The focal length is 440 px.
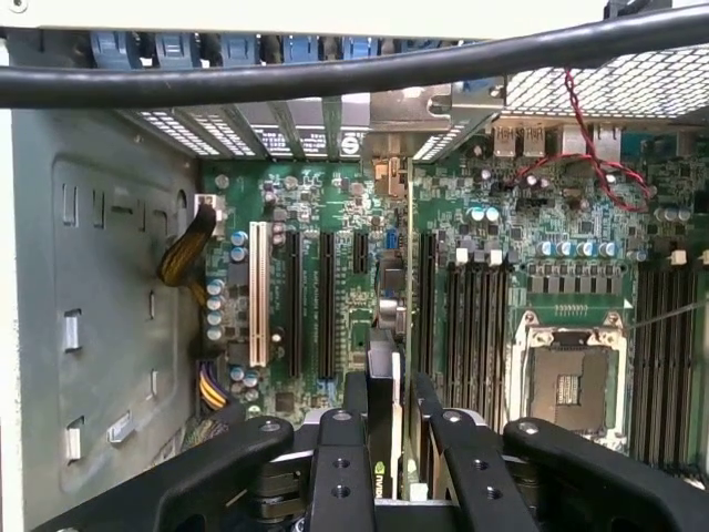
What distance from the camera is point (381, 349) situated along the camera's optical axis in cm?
15.2

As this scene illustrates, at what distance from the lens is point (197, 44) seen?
14.5 centimetres

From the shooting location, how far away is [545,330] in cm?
27.5

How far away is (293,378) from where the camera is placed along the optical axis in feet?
0.888

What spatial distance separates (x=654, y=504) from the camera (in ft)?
0.246

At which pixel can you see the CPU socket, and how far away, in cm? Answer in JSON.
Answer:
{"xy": [571, 382], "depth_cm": 28.0}

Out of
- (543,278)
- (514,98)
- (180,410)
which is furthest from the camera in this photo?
(543,278)

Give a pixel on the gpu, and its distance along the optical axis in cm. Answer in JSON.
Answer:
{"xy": [384, 389], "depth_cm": 14.2}

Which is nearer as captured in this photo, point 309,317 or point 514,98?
point 514,98

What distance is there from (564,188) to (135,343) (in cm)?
25.8

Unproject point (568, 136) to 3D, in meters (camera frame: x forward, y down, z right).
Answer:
(0.243, -0.075, 0.121)

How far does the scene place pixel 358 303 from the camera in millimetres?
272

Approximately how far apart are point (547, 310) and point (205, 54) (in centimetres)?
23.9

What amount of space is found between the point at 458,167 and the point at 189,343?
19.6cm

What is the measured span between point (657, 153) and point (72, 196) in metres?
0.317

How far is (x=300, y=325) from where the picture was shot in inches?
10.45

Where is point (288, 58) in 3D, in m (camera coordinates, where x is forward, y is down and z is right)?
(0.144, -0.070, -0.022)

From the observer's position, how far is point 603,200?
10.83 inches

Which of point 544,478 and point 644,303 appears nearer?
point 544,478

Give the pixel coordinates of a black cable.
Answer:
[332, 72]
